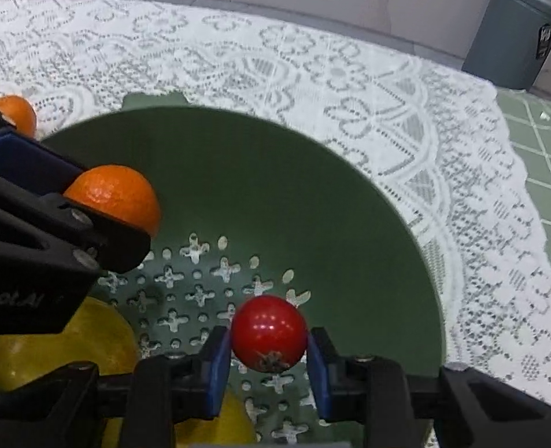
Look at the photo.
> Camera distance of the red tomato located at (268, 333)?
140 millimetres
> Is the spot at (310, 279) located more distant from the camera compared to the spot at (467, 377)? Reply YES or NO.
YES
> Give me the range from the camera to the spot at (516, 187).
330 millimetres
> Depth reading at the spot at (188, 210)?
232 millimetres
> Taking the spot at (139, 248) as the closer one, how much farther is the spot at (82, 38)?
243 millimetres
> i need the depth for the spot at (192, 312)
224 millimetres
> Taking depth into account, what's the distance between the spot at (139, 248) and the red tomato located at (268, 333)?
54 millimetres
